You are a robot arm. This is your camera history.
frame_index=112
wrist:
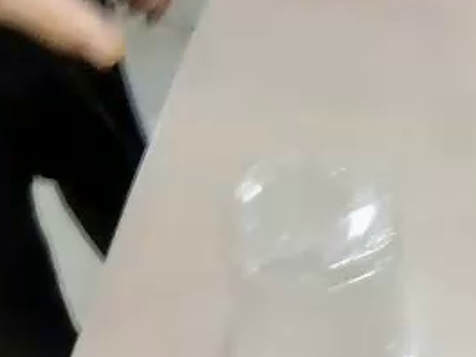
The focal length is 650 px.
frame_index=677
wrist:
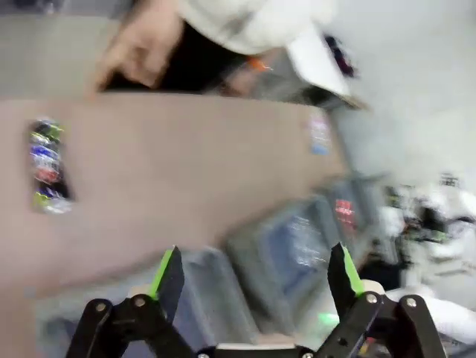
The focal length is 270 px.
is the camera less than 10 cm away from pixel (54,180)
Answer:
nope
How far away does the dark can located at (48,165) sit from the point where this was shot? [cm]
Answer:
27.1 cm
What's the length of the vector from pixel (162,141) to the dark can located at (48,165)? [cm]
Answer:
21.8 cm
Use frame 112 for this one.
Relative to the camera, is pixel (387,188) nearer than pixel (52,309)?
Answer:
yep
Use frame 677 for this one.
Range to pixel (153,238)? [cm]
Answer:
39.6 cm
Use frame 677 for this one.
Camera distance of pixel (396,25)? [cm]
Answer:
230.6 cm
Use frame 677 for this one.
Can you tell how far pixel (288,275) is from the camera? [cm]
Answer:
58.6 cm
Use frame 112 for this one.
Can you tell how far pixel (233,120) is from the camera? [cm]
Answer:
38.1 cm
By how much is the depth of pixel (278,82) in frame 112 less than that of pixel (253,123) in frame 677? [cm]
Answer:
27.0 cm
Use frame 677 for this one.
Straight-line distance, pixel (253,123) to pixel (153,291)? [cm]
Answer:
60.0 cm
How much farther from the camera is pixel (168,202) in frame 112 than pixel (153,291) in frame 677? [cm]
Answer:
25.0 cm
